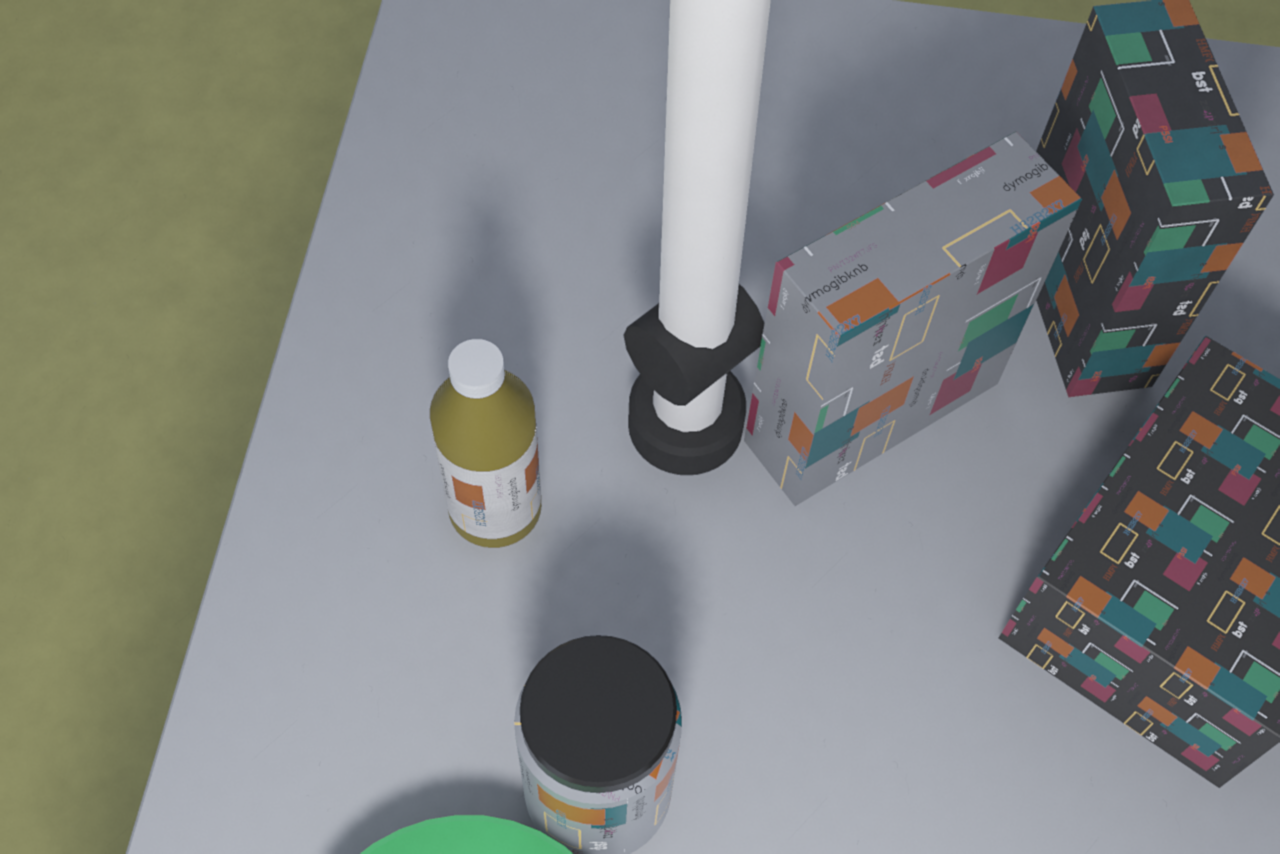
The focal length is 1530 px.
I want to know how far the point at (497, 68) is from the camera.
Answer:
46.2 inches
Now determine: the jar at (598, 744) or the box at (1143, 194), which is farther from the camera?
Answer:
the box
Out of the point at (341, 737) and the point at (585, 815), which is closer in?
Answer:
the point at (585, 815)
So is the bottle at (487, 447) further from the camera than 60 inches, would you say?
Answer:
no
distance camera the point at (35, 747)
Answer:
62.2 inches
